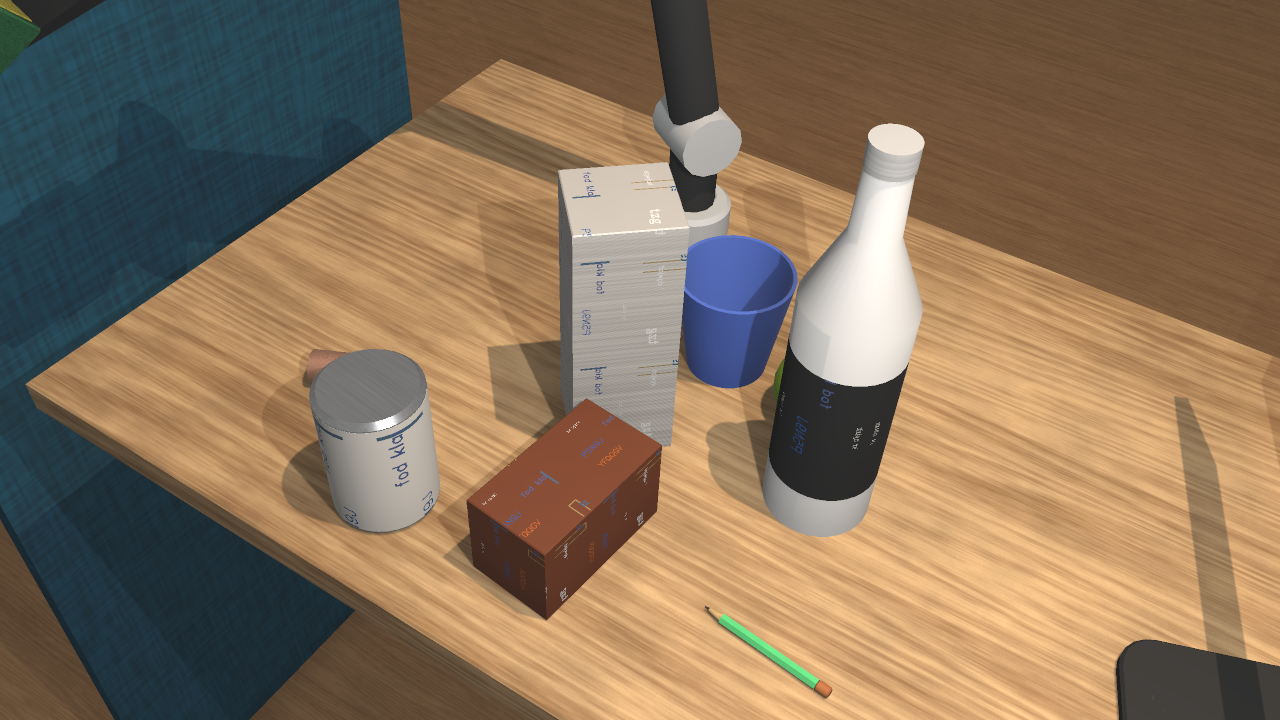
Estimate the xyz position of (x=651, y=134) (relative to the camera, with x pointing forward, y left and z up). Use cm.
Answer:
(114.9, -1.1, 22.3)

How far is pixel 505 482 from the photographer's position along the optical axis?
0.736 metres

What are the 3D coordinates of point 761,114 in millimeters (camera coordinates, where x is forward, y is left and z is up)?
(2798, -293, 592)

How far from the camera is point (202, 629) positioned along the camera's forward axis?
145.7cm

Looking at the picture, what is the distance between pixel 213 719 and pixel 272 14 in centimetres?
94.8

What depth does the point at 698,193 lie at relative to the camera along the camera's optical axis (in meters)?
0.990

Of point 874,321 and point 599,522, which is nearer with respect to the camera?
point 874,321

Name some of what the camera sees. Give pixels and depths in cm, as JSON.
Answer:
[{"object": "can", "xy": [376, 439], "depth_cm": 72.3}, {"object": "cup", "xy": [739, 287], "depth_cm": 91.8}]

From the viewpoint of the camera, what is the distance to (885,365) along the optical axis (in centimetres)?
69.1

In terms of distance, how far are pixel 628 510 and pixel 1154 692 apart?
1.137 ft

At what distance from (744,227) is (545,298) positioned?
0.202m

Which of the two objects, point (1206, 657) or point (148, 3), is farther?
point (148, 3)

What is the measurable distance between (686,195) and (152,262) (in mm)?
541

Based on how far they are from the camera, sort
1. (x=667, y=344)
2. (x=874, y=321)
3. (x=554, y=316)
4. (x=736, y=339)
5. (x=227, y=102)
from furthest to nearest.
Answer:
(x=227, y=102), (x=554, y=316), (x=736, y=339), (x=667, y=344), (x=874, y=321)

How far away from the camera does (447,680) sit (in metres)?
1.694

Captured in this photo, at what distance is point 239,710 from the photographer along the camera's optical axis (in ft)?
5.273

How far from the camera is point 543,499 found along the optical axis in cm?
72.8

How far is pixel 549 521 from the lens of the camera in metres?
0.716
